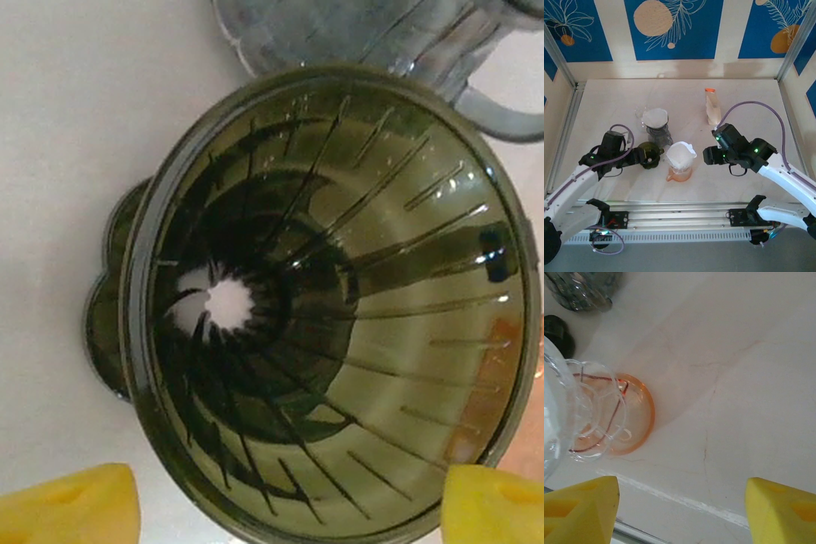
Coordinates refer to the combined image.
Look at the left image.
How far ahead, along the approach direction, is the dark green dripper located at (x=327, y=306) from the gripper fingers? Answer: Still 9.5 cm.
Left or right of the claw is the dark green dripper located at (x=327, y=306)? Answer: That's right.
